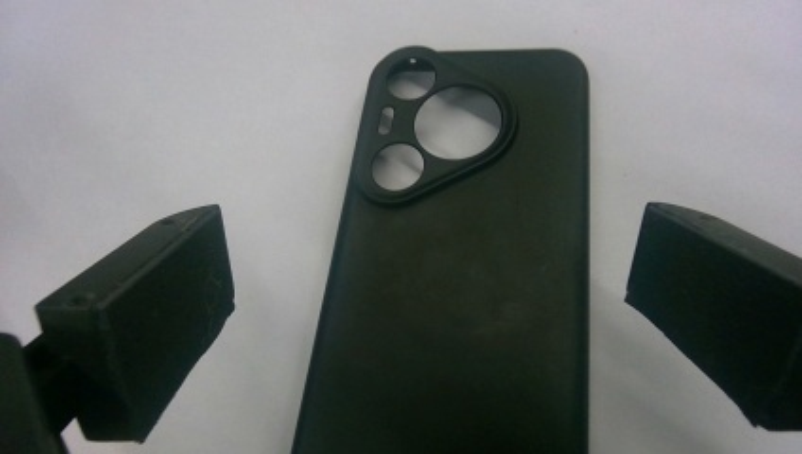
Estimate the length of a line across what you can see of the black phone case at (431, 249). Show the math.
True size ≈ 7.5 cm
Endpoints: (335, 249), (587, 251)
Size in the image = sqrt((587 - 335)^2 + (251 - 249)^2) = 252 px
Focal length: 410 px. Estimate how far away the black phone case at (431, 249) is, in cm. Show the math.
Depth = focal length * true size / size in the image = 410 * 7.5 / 252 = 12.2 cm
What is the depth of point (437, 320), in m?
0.117
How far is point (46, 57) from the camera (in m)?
0.217
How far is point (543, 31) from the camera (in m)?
0.158
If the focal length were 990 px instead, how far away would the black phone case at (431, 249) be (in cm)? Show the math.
Depth = focal length * true size / size in the image = 990 * 7.5 / 252 = 29.5 cm
